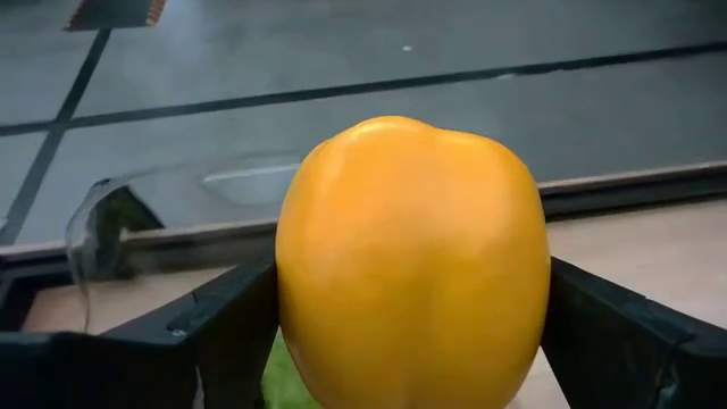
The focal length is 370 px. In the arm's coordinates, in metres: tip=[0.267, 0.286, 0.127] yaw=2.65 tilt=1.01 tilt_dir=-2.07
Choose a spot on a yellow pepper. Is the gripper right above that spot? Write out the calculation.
Yellow pepper: at (411, 260)
Where the gripper would land: (400, 272)
Error right in the image ≈ -0.001 m
Error up in the image ≈ -0.014 m (measured in the arm's xy plane; from this camera angle, the point appears above the landing spot)
Image right, in the arm's axes = (cos(yaw), sin(yaw)) = (cos(2.65), sin(2.65)) = (-0.882, 0.472)
Image up, in the arm's axes = (-sin(yaw), cos(yaw)) = (-0.472, -0.882)
Move = error right · image right + error up · image up = -0.001 · (-0.882, 0.472) + (-0.014) · (-0.472, -0.882) = (0.007, 0.012) m
New position = tip + move = (0.267, 0.286) + (0.007, 0.012) = (0.274, 0.298) m
Distance to move = √(0.007² + 0.012²) = 0.014 m
Lined up (within 0.02 m)? 0.014 < 0.02, so yes
